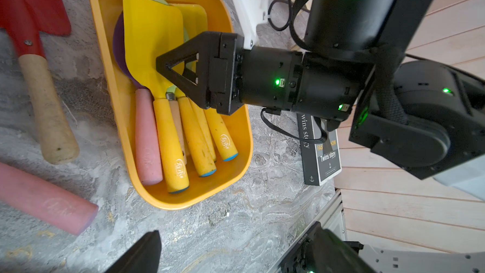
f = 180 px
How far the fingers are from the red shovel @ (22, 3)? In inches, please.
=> Roughly 9.9 in
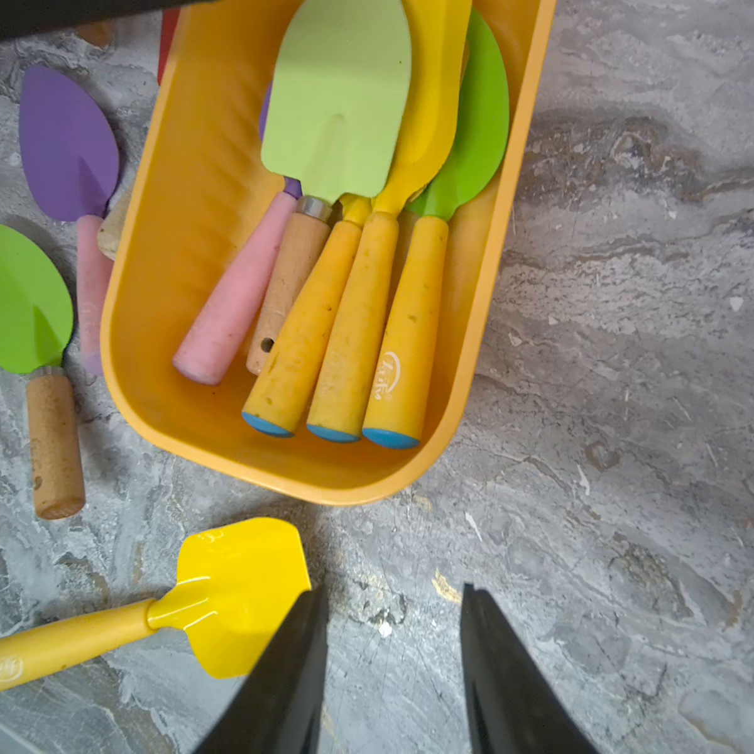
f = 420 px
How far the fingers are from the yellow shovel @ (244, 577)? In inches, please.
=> Roughly 6.3 in
